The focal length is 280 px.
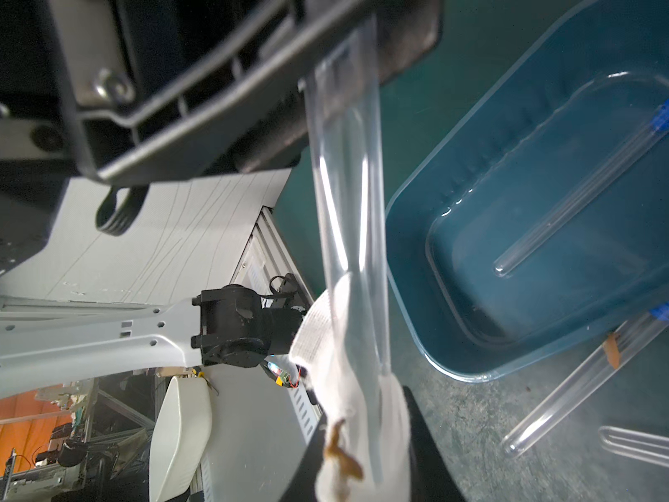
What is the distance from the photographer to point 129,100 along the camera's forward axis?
0.194 ft

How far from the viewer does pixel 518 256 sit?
221 mm

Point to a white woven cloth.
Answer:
(317, 338)

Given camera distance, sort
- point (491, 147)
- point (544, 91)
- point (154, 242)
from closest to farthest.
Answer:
point (544, 91)
point (491, 147)
point (154, 242)

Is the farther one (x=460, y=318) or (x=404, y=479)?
(x=460, y=318)

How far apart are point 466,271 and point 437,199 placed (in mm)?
70

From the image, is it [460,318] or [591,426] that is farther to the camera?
[460,318]

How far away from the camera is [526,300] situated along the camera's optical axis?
0.212 meters

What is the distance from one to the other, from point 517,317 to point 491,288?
0.029 meters

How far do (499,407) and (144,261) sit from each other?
631 millimetres

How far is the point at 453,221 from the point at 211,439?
0.657 m

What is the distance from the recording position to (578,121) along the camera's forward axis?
0.201 m

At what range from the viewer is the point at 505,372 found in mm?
162

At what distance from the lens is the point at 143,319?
308mm

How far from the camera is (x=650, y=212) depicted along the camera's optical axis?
16.3 centimetres

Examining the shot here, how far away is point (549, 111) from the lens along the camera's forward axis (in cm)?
21.3

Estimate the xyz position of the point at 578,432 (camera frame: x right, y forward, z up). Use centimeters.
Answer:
(16.8, 17.7, -11.7)

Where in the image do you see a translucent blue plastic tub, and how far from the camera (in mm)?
(408, 226), 268 mm

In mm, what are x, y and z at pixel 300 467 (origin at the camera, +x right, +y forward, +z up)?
(-8, 73, -51)
